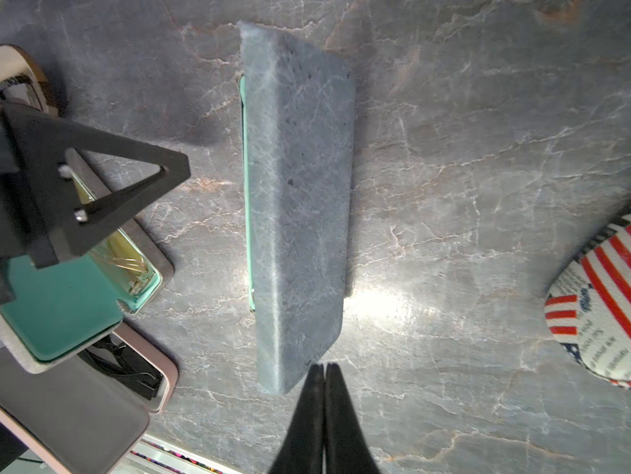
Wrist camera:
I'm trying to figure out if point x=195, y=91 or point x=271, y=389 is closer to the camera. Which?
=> point x=271, y=389
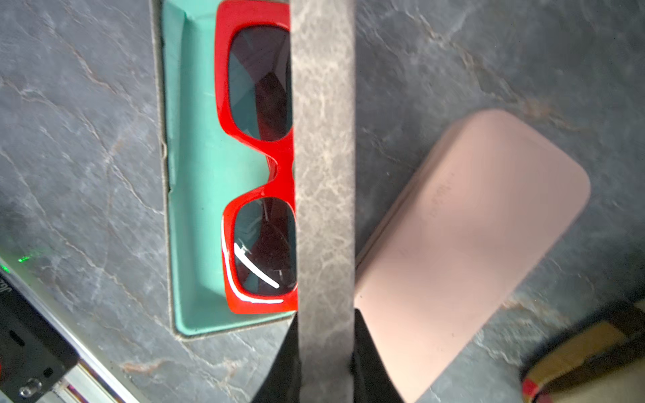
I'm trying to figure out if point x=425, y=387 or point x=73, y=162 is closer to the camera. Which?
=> point x=425, y=387
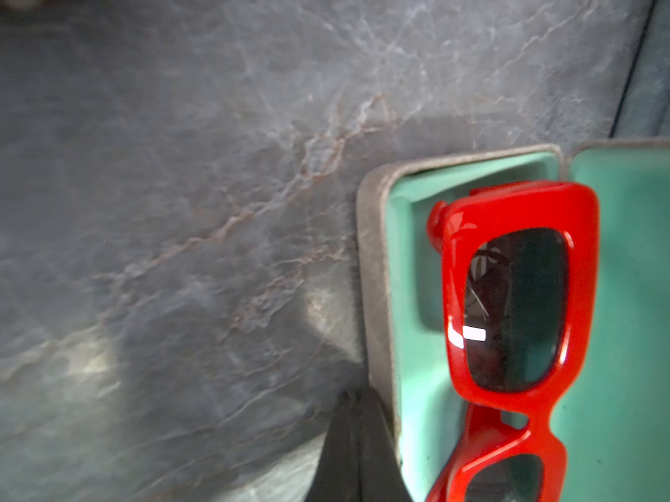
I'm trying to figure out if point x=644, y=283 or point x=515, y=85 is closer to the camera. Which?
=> point x=644, y=283
